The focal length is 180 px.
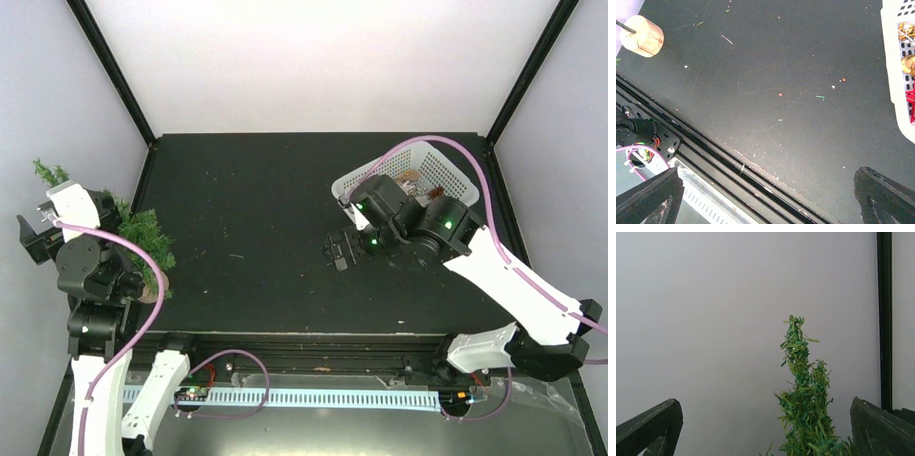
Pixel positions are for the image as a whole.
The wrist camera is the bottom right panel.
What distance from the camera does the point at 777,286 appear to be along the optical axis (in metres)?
0.323

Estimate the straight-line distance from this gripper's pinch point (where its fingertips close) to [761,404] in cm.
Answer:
25.1

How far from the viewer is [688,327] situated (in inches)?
9.56

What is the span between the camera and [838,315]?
1.471 feet

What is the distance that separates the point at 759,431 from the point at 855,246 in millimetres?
487

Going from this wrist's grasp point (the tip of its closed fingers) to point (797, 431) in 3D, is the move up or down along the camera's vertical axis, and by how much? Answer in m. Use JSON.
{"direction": "down", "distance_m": 0.039}

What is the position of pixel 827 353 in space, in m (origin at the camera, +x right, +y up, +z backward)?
(0.147, -0.019, -0.440)

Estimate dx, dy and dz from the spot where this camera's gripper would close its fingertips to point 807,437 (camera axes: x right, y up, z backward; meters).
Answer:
(0.032, -0.039, -0.045)

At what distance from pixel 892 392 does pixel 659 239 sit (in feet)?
2.656

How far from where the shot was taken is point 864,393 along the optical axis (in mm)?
591

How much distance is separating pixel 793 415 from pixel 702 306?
0.188m

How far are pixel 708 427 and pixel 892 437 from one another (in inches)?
10.51

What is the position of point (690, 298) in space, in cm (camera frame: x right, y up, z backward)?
(-10.0, 6.1, -24.0)

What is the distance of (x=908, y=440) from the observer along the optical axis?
0.058 m

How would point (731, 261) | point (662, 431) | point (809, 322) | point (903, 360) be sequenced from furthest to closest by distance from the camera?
point (903, 360)
point (809, 322)
point (731, 261)
point (662, 431)

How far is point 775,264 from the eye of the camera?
31.4cm

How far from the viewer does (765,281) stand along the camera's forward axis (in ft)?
1.007

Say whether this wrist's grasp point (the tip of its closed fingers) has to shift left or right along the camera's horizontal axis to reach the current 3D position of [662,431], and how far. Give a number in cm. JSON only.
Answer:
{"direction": "left", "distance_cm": 4.5}

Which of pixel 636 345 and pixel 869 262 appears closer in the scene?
pixel 636 345

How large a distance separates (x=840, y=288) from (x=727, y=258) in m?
0.296

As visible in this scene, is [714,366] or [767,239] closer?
[714,366]

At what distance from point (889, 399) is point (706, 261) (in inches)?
29.78

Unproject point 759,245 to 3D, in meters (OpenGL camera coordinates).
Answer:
(-0.010, 0.159, -0.292)

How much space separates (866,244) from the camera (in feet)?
1.604

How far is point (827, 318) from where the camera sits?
423 millimetres

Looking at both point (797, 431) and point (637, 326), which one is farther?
point (637, 326)

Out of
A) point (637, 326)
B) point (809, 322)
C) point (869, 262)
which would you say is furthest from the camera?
point (869, 262)
